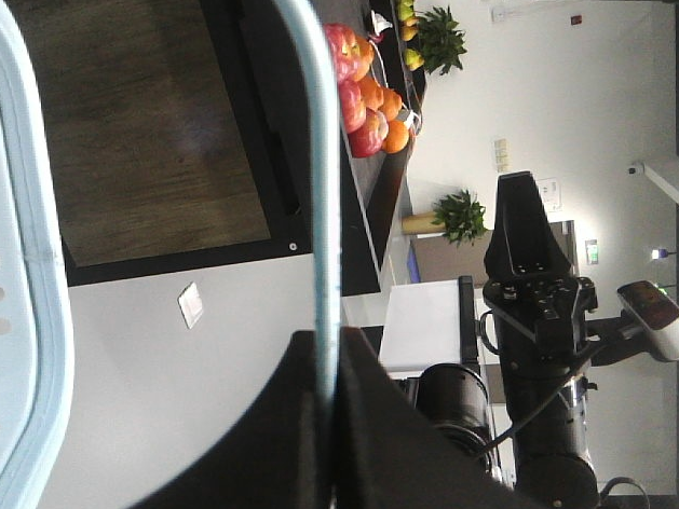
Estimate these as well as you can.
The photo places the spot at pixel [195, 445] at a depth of 170.6cm.
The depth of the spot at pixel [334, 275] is 9.0cm.
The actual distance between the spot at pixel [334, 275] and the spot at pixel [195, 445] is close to 178.3cm.
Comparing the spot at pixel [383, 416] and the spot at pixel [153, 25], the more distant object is the spot at pixel [153, 25].
